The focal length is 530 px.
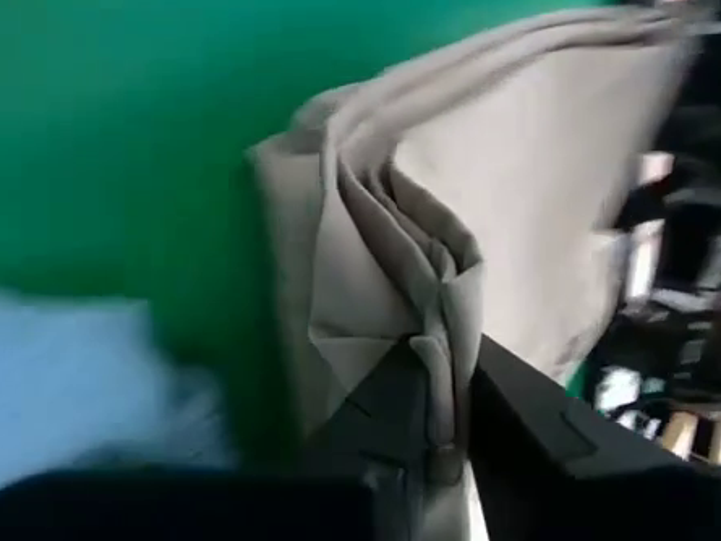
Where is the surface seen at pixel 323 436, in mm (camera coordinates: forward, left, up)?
(64, 4, -20)

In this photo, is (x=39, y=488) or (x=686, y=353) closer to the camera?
(x=39, y=488)

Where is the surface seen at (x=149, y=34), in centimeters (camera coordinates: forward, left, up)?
(16.7, 6.5, 7.3)

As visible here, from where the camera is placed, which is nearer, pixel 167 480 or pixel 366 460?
pixel 167 480

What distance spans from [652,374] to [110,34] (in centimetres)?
51.0

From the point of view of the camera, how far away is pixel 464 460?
0.312 ft

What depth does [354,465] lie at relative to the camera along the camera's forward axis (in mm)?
58

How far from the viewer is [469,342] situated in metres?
0.094

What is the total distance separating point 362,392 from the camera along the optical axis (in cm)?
7.6

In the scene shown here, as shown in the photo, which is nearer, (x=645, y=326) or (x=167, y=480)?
(x=167, y=480)

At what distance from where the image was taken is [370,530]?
0.036 metres

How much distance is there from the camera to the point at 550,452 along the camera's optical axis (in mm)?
59

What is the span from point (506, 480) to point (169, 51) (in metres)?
0.162

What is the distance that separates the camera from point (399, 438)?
6.4 cm

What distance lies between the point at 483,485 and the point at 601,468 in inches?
1.42

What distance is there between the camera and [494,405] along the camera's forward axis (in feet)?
0.255
